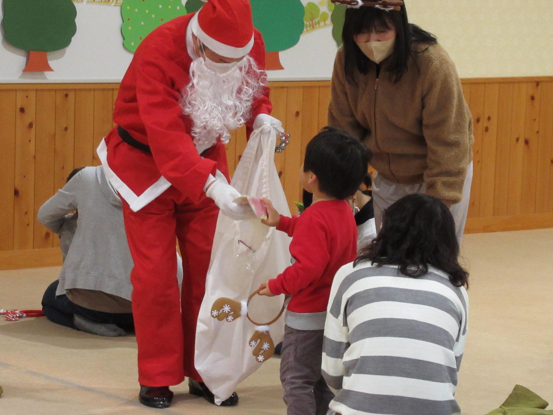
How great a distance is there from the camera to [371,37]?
4.94 metres

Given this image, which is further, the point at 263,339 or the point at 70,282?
the point at 70,282

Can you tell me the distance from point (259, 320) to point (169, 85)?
78 cm

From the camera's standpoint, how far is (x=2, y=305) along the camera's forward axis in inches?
298

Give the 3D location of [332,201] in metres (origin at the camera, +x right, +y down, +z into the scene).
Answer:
(0.15, -0.02, 4.58)

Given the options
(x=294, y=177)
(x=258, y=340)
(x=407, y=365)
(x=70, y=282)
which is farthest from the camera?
(x=294, y=177)

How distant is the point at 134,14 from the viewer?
29.1ft

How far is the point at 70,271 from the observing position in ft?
21.9

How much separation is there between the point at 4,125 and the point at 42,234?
69 cm

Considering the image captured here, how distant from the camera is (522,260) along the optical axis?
983cm

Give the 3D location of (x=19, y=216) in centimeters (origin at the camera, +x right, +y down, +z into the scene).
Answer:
(-134, 5, 884)

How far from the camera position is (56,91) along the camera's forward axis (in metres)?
8.77

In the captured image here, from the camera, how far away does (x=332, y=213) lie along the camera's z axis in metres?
4.56

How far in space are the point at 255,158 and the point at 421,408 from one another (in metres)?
1.58

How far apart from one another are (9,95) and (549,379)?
11.9 feet

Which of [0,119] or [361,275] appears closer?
[361,275]

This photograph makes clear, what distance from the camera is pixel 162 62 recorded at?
5063 mm

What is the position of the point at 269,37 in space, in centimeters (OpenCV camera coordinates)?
(-4, -97, 969)

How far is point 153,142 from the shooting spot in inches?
196

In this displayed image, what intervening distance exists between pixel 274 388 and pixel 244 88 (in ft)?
3.64

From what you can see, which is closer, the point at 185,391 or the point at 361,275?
the point at 361,275

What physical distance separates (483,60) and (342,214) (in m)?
6.75

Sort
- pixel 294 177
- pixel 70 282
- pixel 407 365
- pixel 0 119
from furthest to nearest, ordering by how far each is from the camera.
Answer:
pixel 294 177 > pixel 0 119 > pixel 70 282 > pixel 407 365
